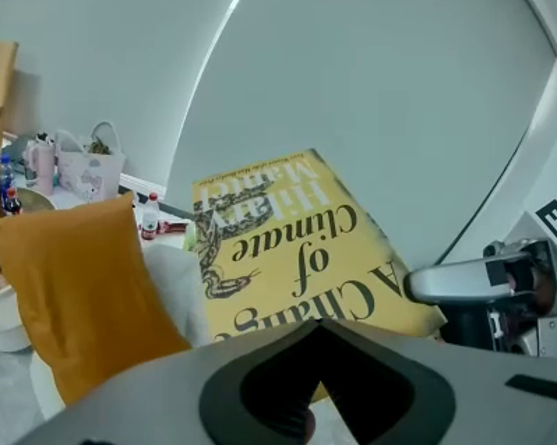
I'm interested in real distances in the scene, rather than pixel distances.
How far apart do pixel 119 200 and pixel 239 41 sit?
690 mm

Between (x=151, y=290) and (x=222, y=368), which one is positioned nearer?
(x=222, y=368)

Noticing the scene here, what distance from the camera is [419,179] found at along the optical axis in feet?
3.11

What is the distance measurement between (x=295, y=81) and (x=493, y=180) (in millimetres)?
1411

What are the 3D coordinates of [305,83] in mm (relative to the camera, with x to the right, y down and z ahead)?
(89, -554, 741)

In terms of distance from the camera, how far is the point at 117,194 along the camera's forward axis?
92.0 cm

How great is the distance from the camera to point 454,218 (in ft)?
3.56

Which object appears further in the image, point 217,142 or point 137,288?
point 217,142

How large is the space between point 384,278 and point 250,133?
0.82 m

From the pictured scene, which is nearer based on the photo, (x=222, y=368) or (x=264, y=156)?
(x=222, y=368)

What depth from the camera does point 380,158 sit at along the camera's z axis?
89.3cm

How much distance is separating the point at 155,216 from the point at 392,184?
1083 mm

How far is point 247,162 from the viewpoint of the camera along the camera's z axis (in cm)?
88.3

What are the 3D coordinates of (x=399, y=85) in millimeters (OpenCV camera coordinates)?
(515, -615, 735)

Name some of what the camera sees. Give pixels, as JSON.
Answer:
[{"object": "cover", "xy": [292, 258]}]

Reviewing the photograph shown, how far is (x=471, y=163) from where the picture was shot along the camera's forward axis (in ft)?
2.98

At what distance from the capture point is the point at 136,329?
1.446ft

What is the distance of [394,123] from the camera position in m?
0.82
